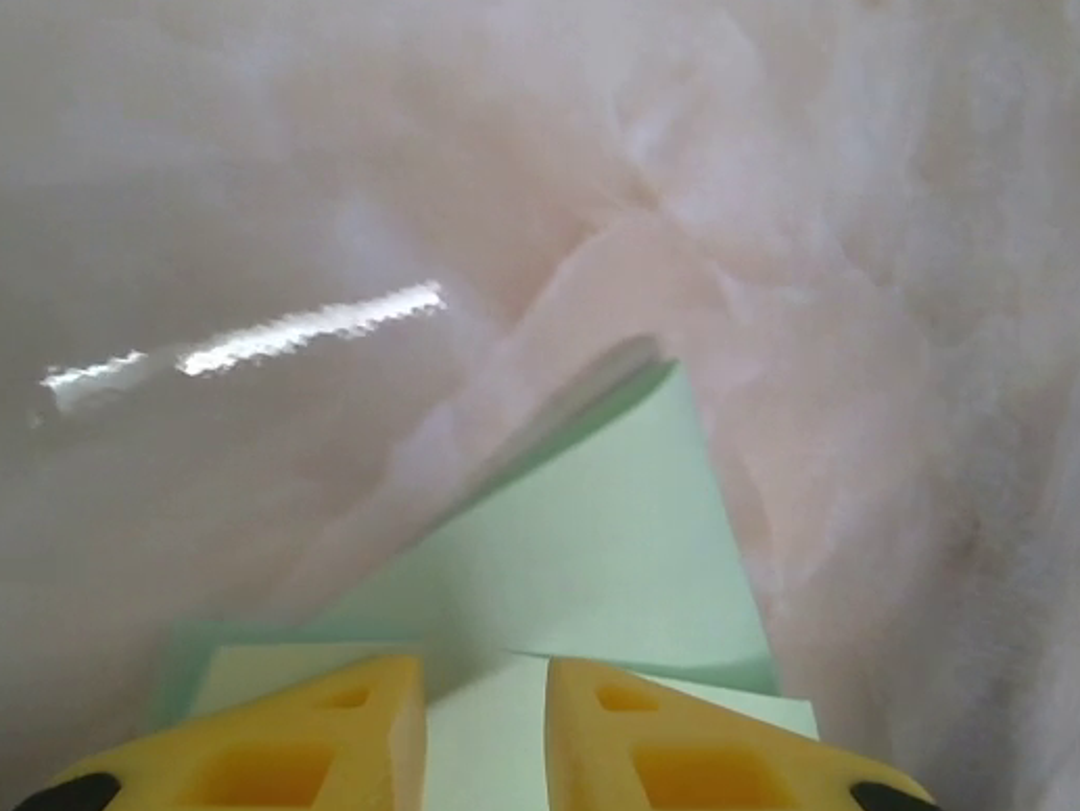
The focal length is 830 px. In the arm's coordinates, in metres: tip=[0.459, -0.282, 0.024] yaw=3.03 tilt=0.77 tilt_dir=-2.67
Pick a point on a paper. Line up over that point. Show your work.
Paper: pixel (596, 554)
Going straight down, the gripper lands at: (454, 678)
Offset right in the picture ≈ 0.024 m
Offset up in the picture ≈ 0.012 m
Picture right, in the arm's axes = (cos(yaw), sin(yaw)) = (cos(3.03), sin(3.03)) = (-0.994, 0.111)
Picture up, in the arm's axes = (-sin(yaw), cos(yaw)) = (-0.111, -0.994)
Move = offset right · picture right + offset up · picture up = 0.024 · (-0.994, 0.111) + 0.012 · (-0.111, -0.994) = (-0.025, -0.009) m
Target = tip + move = (0.459, -0.282) + (-0.025, -0.009) = (0.434, -0.291) m
Length of the move = √((-0.025)² + (-0.009)²) = 0.027 m
Lined up before the move (within 0.02 m)? 0.027 ≥ 0.02, so no
